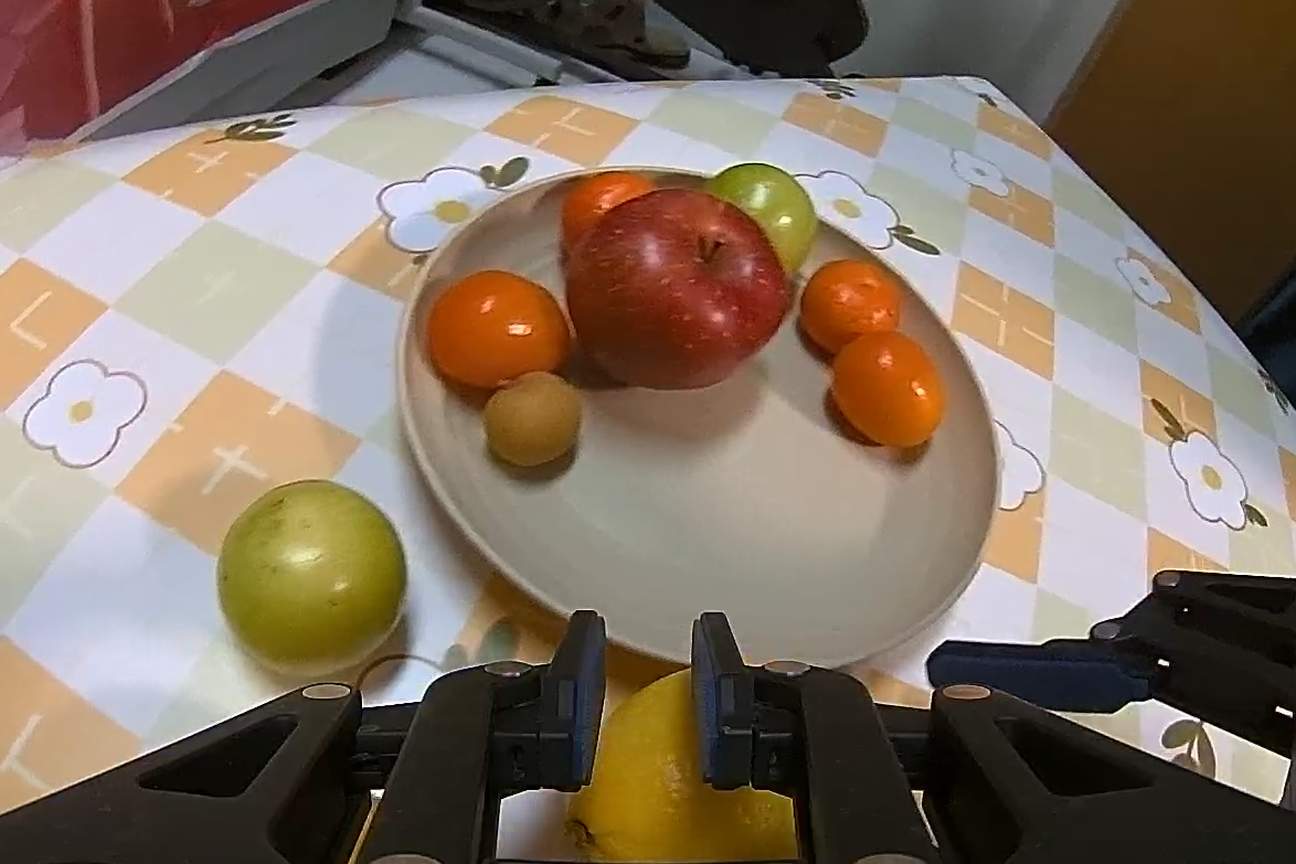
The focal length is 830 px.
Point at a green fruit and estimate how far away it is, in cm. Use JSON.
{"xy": [310, 571], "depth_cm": 17.3}
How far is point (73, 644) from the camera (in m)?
0.179
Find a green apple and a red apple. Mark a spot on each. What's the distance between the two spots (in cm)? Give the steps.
Green apple: pixel (764, 188), depth ≈ 28.3 cm
Red apple: pixel (678, 287), depth ≈ 22.6 cm
Gap in the image plane ≈ 5.8 cm
Depth gap = 28.3 − 22.6 = 5.7 cm
Total distance = √(gap in the image plane² + depth gap²) = √(5.8² + 5.7²) = 8.1 cm
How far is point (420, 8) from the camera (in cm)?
115.8
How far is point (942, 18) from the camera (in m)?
1.214
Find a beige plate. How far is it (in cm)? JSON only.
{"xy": [728, 496], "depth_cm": 25.7}
